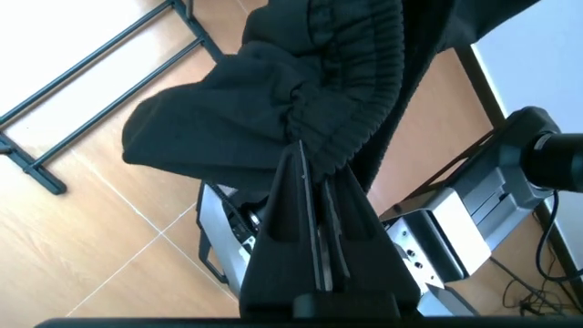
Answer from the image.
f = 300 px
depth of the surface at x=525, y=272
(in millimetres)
Depth: 1865 millimetres.
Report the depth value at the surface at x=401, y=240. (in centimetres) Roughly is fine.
The depth is 46 centimetres.
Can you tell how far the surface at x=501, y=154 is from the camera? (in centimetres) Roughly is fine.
Its depth is about 46 centimetres.
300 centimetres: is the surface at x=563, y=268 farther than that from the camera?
Nope
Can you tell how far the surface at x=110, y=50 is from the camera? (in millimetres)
I'd estimate 1108 millimetres.
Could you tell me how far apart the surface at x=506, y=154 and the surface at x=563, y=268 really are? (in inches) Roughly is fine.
Looks like 88 inches.
